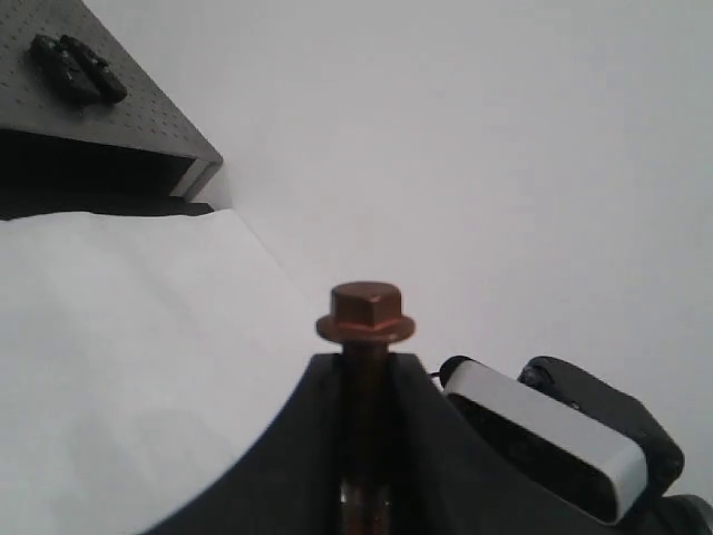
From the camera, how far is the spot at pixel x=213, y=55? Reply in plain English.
The estimated depth of the spot at pixel x=213, y=55 from the camera is 82.0 cm.
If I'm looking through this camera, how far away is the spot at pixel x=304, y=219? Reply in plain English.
Measured from the camera, the spot at pixel x=304, y=219 is 79.2 cm away.
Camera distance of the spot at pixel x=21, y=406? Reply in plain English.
The camera depth at the spot at pixel x=21, y=406 is 36.0 cm.
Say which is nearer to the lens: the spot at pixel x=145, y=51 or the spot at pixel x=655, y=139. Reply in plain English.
Between the spot at pixel x=145, y=51 and the spot at pixel x=655, y=139, the lens is nearest to the spot at pixel x=655, y=139.
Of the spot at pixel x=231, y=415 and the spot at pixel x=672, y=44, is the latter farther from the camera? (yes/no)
yes
